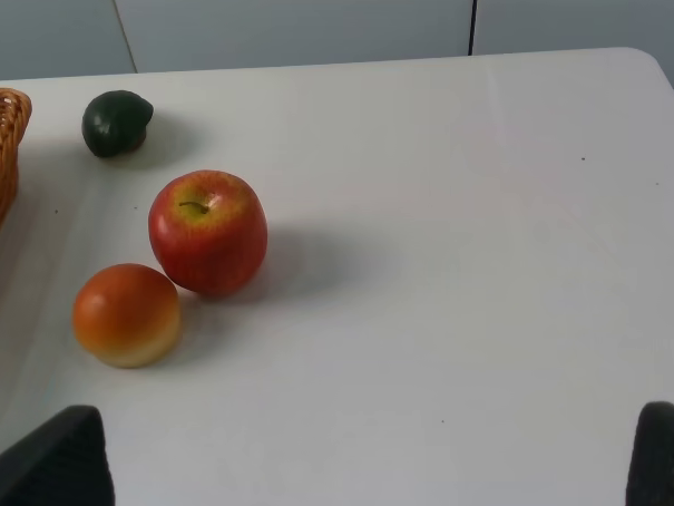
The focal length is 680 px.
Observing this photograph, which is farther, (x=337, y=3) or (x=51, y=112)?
(x=337, y=3)

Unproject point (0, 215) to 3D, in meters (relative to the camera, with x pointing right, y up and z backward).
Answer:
(-0.259, 0.029, -0.532)

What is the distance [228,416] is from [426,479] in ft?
0.410

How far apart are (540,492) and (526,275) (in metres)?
0.154

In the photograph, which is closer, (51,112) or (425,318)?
(425,318)

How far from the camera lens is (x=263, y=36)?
854 mm

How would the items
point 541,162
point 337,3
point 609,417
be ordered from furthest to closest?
point 337,3 → point 541,162 → point 609,417

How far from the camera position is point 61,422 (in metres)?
0.112

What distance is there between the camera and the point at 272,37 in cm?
85.3

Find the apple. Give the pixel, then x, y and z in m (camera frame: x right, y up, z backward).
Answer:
[207, 230], at (-0.083, 0.015, -0.438)

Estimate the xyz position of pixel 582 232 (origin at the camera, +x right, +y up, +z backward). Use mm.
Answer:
(182, 15, -505)

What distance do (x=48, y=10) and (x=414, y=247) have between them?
613mm

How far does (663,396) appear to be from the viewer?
1.371ft

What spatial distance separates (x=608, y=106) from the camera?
602 millimetres

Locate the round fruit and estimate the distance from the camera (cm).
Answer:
[127,314], 41.8 cm

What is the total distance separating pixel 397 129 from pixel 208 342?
0.257m

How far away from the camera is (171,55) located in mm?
883

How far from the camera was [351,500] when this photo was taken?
0.385 m

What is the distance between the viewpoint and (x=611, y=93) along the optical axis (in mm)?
614
